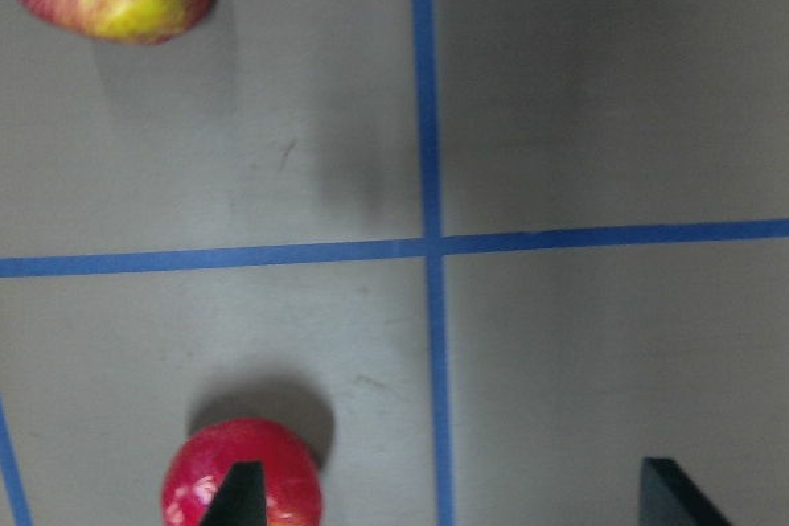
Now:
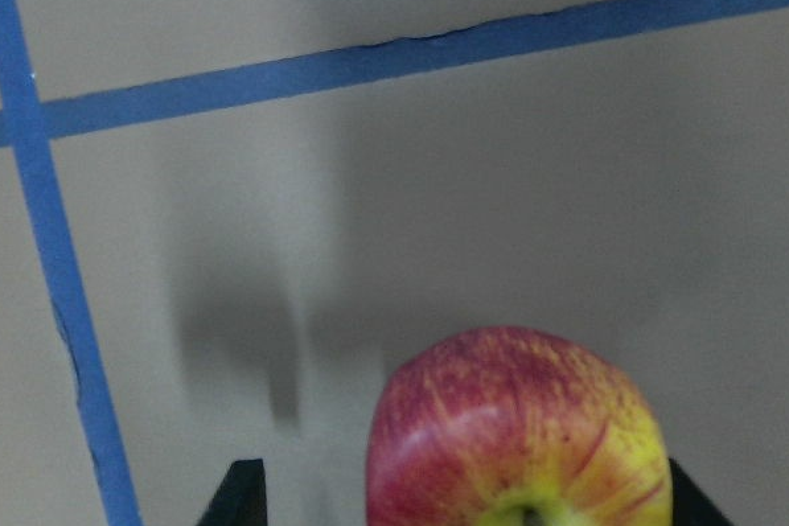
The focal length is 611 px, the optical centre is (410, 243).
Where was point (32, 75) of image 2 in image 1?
out of view
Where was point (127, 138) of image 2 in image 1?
out of view
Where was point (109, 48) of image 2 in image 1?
out of view
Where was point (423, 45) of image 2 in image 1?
out of view
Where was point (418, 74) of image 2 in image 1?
out of view
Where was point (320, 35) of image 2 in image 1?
out of view
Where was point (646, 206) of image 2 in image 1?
out of view
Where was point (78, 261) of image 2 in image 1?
out of view
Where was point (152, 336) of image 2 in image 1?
out of view
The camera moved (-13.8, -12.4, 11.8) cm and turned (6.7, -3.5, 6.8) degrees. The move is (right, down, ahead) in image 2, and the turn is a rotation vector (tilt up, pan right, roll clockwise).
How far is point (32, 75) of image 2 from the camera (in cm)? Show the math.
Same point in image 1: out of view, so can't triangulate
Depth ≈ 16.3 cm
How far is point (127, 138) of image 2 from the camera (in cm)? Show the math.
Same point in image 1: out of view, so can't triangulate
Depth ≈ 16.6 cm
